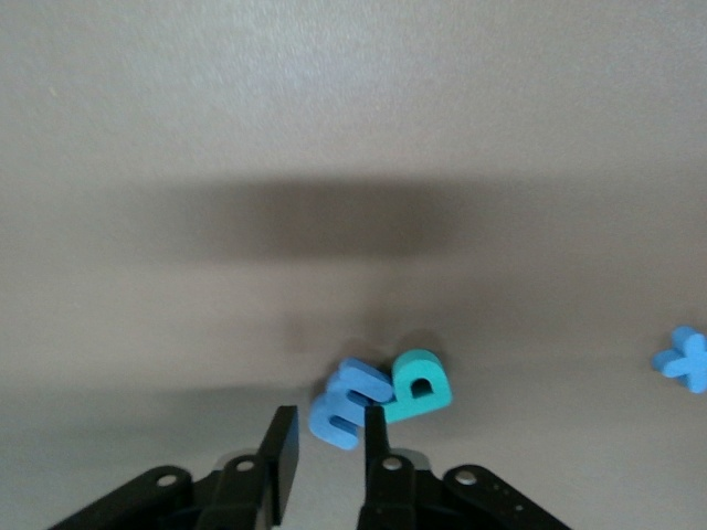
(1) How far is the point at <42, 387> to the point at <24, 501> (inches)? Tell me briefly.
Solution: A string stretched from the point at <42, 387> to the point at <24, 501> would measure 2.3 inches.
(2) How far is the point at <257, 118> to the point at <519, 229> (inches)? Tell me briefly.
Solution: A string stretched from the point at <257, 118> to the point at <519, 229> would measure 4.1 inches.
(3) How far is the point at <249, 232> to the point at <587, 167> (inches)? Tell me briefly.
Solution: A string stretched from the point at <249, 232> to the point at <587, 167> would measure 5.0 inches.
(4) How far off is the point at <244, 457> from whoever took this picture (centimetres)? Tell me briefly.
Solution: The depth of the point at <244, 457> is 11.9 centimetres.
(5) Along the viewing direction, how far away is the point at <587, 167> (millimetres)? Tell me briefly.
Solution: The estimated depth of the point at <587, 167> from the camera is 157 millimetres.
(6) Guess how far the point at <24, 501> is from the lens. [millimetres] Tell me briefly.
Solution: The point at <24, 501> has a depth from the camera of 186 millimetres.
